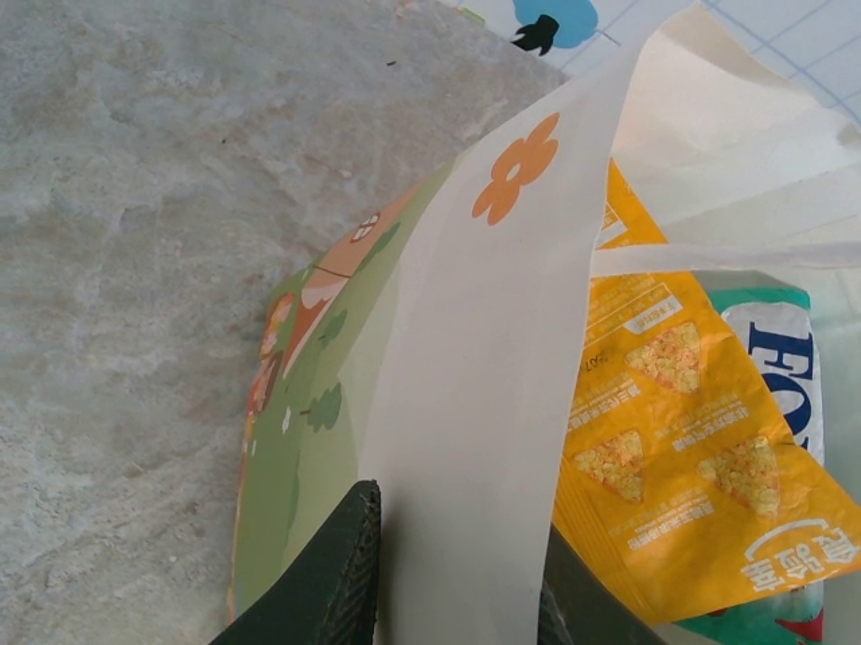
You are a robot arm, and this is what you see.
<question>Quick check: fingertips to the yellow packet, along the approach axis, how far? Tell me briefly.</question>
<answer>3.5 centimeters.</answer>
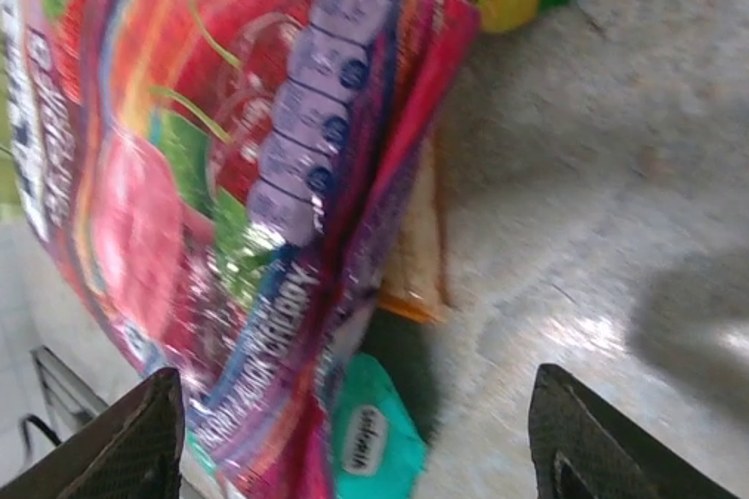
<question>Quick check: fingertips to the green packet located at (x=378, y=450), along the approach axis, how far? Tell me briefly.</question>
<answer>3.3 centimeters.</answer>
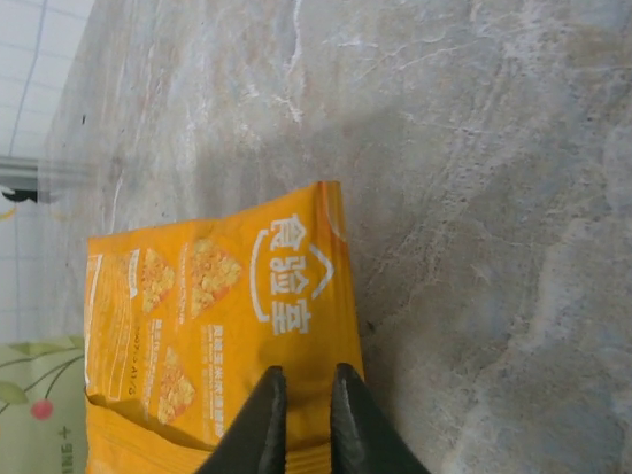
<question>Quick check: fingertips to the yellow packet located at (x=199, y=304), along the approach axis, how far? Tell me briefly.</question>
<answer>2.8 centimeters.</answer>
